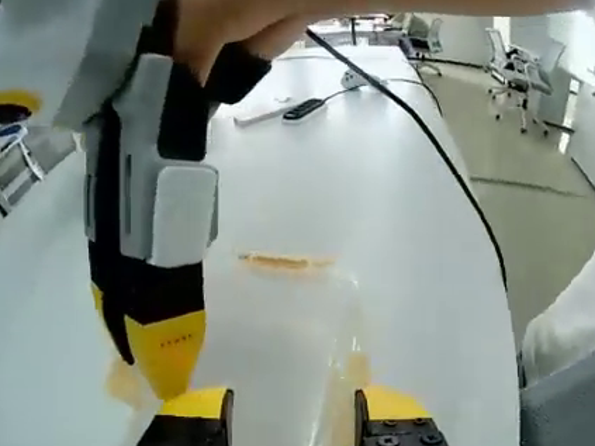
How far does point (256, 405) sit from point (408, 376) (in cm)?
11.4

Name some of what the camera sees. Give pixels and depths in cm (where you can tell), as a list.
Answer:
- yellow latch [125, 383]
- black cable [439, 149]
- long white counter [414, 215]: 31.5 cm
- clear plastic food container [274, 355]

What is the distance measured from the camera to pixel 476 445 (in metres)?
0.13

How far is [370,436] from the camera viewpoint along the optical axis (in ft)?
0.25

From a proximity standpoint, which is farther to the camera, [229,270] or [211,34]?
[229,270]

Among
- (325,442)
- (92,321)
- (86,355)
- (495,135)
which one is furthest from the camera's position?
(495,135)

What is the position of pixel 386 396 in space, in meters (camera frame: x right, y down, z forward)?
(0.035, 0.066, 0.098)

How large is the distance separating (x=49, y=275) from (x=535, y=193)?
2344mm

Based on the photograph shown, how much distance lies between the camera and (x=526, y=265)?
1.15 metres

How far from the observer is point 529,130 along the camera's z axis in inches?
88.27

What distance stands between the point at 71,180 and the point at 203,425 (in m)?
0.85

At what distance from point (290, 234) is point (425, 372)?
0.20 m

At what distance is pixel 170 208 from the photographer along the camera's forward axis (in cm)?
8.4

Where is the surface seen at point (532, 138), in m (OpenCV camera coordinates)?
(2.227, -0.876, 2.104)

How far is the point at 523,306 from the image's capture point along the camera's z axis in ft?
3.29

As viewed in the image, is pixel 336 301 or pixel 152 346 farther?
pixel 336 301

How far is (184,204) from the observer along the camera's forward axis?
87mm

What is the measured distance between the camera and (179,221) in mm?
87
